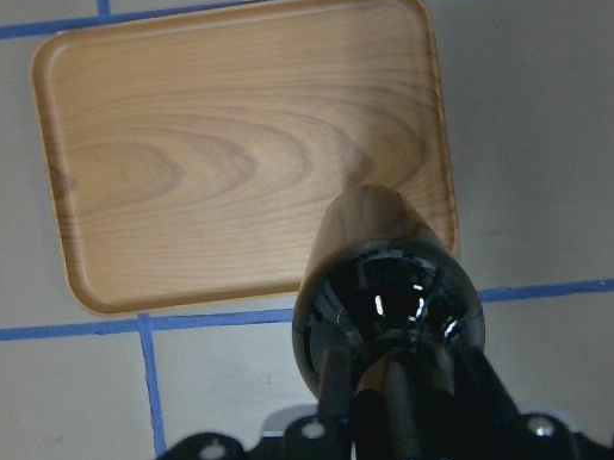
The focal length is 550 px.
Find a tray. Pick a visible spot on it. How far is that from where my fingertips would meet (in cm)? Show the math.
Where the fingertips would meet: pixel (405, 381), depth ≈ 16.0 cm
Tray: pixel (206, 134), depth ≈ 43.1 cm
Ahead = object depth - fingertip depth = 43.1 - 16.0 = 27.1 cm
Right of the fingertips ≈ -13.3 cm
Down from the fingertips ≈ -9.6 cm
Straight-line distance = √(ahead² + right² + down²) = √(27.1² + (-13.3)² + (-9.6)²) = 31.7 cm
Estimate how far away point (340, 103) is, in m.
0.425
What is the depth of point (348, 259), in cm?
19.4
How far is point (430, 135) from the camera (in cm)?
42.4
